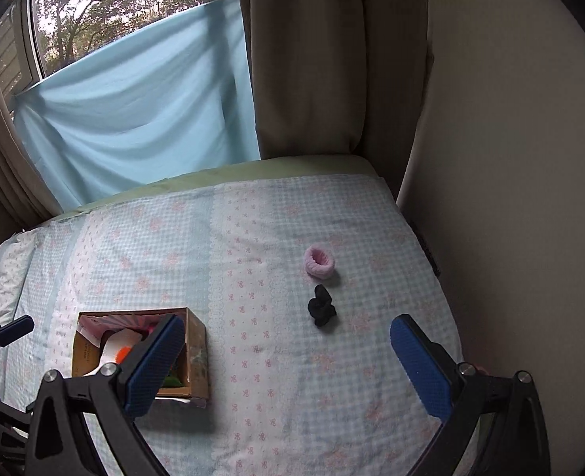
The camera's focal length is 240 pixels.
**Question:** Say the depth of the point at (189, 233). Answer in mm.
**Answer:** About 643 mm.

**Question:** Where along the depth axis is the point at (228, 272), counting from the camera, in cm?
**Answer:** About 56.3 cm.

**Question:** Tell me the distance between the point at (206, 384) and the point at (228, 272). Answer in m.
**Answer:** About 0.267 m.

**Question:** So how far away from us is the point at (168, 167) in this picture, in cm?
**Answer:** About 100.7 cm.

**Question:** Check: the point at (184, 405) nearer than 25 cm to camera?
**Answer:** Nope.

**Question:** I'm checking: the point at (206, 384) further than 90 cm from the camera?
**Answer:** Nope.

